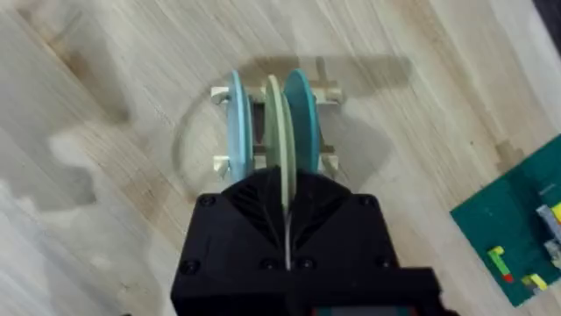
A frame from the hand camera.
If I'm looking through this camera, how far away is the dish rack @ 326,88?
Estimated at 323 millimeters.
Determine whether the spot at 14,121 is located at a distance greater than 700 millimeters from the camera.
No.
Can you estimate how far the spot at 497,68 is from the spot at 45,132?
Approximately 464 millimeters.
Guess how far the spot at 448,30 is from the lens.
321 millimeters or so.
